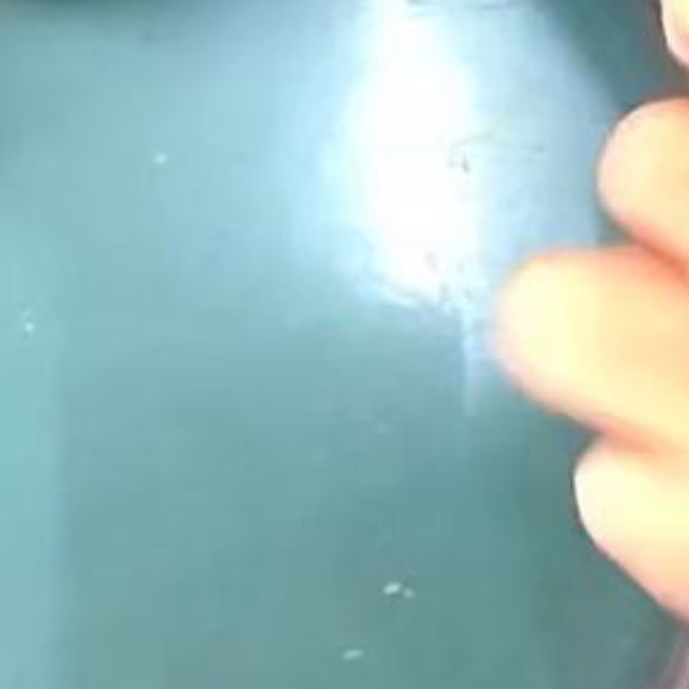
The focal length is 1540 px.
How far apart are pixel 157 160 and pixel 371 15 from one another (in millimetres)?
46

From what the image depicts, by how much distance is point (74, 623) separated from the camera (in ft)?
0.857

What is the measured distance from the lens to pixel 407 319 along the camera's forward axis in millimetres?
267

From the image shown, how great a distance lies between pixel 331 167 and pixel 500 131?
0.099ft

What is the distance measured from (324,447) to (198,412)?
2.2cm

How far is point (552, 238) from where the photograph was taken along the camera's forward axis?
0.267m

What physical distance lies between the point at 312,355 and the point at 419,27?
0.061 meters

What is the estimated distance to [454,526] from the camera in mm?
264

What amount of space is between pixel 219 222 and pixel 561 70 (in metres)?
0.066

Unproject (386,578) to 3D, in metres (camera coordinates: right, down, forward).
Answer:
(0.007, 0.039, 0.263)

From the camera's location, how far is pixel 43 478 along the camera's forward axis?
26.4 centimetres

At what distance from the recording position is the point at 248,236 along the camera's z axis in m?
0.270

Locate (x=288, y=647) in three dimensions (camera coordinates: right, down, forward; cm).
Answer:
(-0.9, 5.0, 26.1)

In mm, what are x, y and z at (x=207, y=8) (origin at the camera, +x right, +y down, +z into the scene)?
(-24, -61, 272)

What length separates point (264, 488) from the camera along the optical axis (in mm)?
264

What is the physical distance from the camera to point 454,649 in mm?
261

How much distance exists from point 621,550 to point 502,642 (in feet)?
0.238

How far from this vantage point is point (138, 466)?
0.866 feet
